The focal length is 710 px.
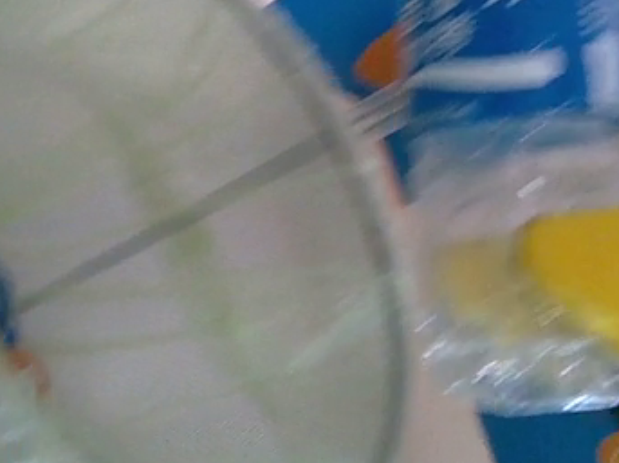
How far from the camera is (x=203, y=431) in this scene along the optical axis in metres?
0.351

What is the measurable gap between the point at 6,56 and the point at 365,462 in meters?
0.249

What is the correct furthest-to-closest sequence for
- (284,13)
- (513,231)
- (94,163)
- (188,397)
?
(284,13), (94,163), (188,397), (513,231)

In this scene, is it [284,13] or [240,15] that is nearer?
[240,15]

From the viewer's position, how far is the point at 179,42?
1.153ft

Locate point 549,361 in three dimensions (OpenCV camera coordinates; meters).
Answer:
(0.059, 0.032, 0.182)

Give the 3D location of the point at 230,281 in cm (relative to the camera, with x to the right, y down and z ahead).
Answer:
(-4.4, 2.7, 38.9)

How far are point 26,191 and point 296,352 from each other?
192 millimetres

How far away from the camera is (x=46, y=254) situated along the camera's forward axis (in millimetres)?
435

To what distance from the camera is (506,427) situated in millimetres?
781

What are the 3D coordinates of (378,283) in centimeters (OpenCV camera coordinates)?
(3.3, 2.5, 35.0)

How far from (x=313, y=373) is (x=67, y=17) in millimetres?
206

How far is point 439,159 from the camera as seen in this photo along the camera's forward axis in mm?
195

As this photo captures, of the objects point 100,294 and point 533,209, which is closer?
point 533,209

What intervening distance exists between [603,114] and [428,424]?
0.690m

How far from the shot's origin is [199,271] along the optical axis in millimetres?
399

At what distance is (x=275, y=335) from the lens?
366 millimetres

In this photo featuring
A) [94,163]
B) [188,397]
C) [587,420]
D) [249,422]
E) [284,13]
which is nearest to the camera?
[249,422]

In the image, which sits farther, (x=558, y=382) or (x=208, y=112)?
(x=208, y=112)

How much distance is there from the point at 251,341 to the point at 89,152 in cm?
14.3

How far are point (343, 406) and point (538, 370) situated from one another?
14.4 centimetres

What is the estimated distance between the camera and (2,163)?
0.396 metres

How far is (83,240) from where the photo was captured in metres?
0.425
